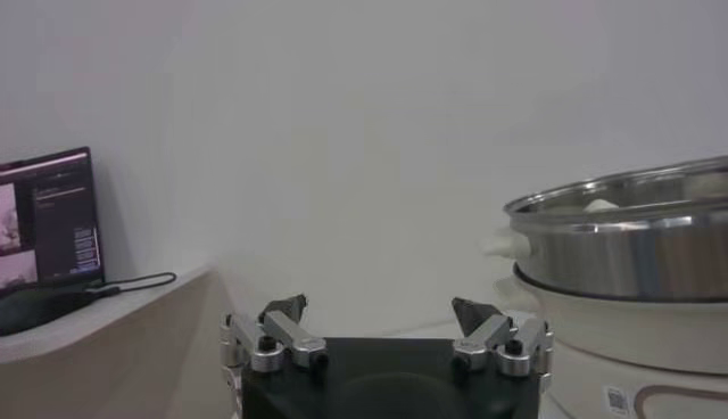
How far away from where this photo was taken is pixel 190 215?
700 mm

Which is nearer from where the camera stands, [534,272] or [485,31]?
[534,272]

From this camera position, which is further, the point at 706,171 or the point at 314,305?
the point at 314,305

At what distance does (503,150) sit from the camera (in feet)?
2.17

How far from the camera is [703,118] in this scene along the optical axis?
2.095ft

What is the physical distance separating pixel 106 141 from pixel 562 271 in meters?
0.79

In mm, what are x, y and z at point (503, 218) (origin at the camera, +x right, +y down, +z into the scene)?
(245, 13, 667)

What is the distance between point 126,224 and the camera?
2.321 feet

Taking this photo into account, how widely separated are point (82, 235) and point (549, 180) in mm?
855

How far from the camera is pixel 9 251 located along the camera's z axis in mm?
688

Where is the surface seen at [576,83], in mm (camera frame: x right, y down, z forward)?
(368, -222, 650)

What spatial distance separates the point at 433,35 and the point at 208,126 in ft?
1.45

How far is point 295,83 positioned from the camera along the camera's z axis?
26.76 inches

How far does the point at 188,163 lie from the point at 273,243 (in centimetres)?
21.9

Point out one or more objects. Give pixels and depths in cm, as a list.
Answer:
- steamer (637, 246): 27.5 cm

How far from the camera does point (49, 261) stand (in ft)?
2.23

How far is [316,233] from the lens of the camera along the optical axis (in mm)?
687
